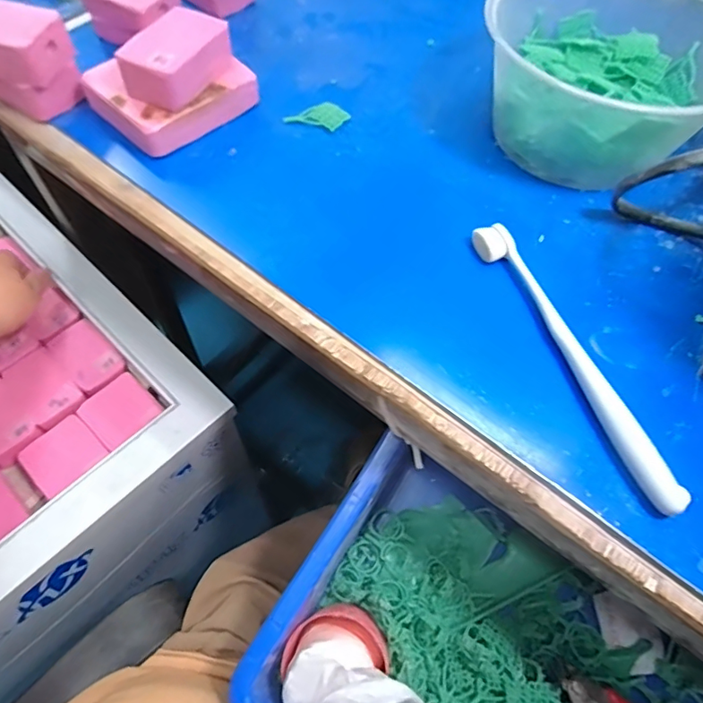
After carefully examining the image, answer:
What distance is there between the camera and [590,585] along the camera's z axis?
0.345m

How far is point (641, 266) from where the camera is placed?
1.069 ft

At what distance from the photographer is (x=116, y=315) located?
1.577 ft

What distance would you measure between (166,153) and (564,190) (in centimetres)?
27.6

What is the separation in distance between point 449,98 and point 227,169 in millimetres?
183

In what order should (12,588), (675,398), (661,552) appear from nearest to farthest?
(661,552) < (675,398) < (12,588)

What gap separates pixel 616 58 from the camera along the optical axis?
0.371 m

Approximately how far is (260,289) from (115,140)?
183 mm

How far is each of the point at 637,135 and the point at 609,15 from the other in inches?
5.34

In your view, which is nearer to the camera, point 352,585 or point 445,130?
point 352,585

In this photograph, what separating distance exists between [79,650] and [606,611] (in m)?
0.368

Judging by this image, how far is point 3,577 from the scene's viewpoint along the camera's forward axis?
345mm

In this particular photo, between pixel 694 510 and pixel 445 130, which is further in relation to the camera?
pixel 445 130

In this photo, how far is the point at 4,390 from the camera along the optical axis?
438 millimetres

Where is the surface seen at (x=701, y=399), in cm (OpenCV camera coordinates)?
(18.5, 2.6, 27.9)

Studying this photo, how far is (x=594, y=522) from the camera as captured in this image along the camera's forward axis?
0.244 metres

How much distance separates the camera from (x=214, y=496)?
54.2cm

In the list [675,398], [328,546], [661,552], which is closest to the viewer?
[661,552]

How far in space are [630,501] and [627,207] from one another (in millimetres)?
194

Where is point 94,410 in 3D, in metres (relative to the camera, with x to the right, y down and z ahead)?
(-0.233, 0.054, 0.445)

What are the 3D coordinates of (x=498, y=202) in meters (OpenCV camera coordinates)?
(0.097, -0.099, 0.350)

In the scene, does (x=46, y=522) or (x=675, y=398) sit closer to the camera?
(x=675, y=398)

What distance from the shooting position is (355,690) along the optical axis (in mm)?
264
